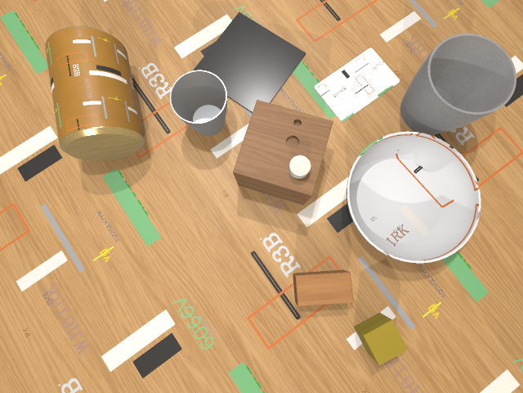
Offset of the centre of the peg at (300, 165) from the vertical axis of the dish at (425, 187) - 11.6 centimetres
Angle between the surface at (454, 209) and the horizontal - 54 deg
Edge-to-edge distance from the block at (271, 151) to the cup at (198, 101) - 2.7 centimetres
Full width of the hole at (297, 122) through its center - 0.7 centimetres
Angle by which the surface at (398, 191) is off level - 0 deg
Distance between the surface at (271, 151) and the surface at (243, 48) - 15.7 centimetres
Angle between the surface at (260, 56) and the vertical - 90 deg
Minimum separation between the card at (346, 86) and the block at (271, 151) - 3.5 centimetres
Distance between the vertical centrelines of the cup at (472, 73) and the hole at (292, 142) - 17.0 centimetres
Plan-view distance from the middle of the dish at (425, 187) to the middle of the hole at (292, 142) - 12.7 centimetres
